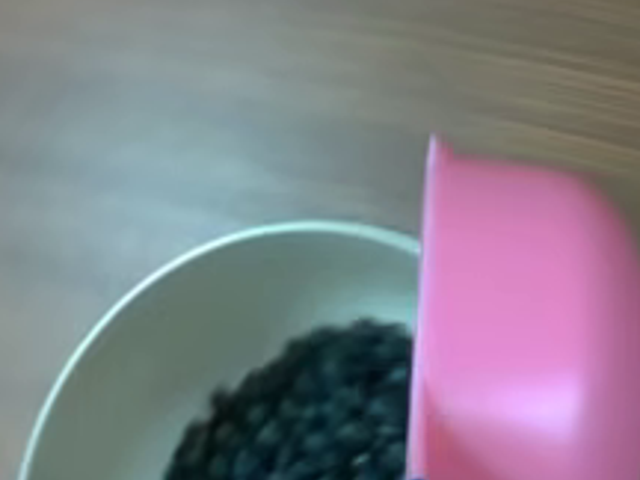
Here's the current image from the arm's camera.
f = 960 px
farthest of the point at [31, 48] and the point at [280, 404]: point at [31, 48]
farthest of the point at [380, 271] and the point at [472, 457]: point at [380, 271]
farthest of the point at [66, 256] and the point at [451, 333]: point at [66, 256]
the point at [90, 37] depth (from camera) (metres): 0.46
